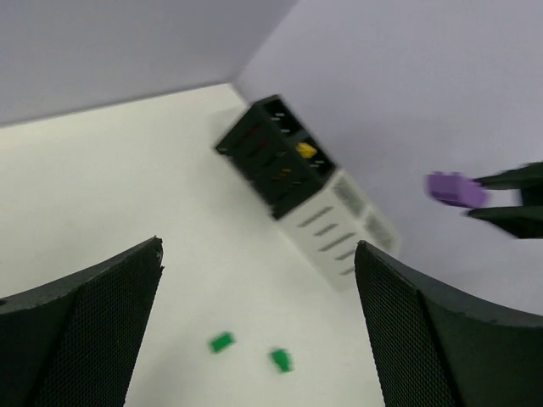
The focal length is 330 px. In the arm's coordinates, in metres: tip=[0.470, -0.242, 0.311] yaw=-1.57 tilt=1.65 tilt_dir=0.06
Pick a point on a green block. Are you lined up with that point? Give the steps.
Green block: pixel (223, 341)
Where the gripper would land if lowered vertically: (64, 392)
Offset right in the picture ~ 0.160 m
Offset up in the picture ~ 0.090 m
Picture right, in the arm's axes = (cos(yaw), sin(yaw)) = (cos(-1.57), sin(-1.57)) = (0.001, -1.000)
Picture up, in the arm's axes = (-sin(yaw), cos(yaw)) = (1.000, 0.001)
Move = offset right * picture right + offset up * picture up = 0.160 * (0.001, -1.000) + 0.090 * (1.000, 0.001) = (0.090, -0.160) m
Goal = tip + move = (0.470, -0.242) + (0.090, -0.160) = (0.560, -0.402) m
Length of the move = sqrt(0.090**2 + (-0.160)**2) = 0.184 m
Lined up (within 0.02 m)? 0.184 >= 0.02, so no
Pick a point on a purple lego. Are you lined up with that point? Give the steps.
Purple lego: pixel (453, 190)
Where the gripper would land if lowered vertically: (64, 392)
Offset right in the picture ~ 0.167 m
Offset up in the picture ~ 0.115 m
Picture right, in the arm's axes = (cos(yaw), sin(yaw)) = (cos(-1.57), sin(-1.57)) = (0.001, -1.000)
Picture up, in the arm's axes = (-sin(yaw), cos(yaw)) = (1.000, 0.001)
Move = offset right * picture right + offset up * picture up = 0.167 * (0.001, -1.000) + 0.115 * (1.000, 0.001) = (0.115, -0.167) m
Goal = tip + move = (0.470, -0.242) + (0.115, -0.167) = (0.585, -0.409) m
Length of the move = sqrt(0.115**2 + (-0.167)**2) = 0.203 m
Lined up (within 0.02 m)? 0.203 >= 0.02, so no
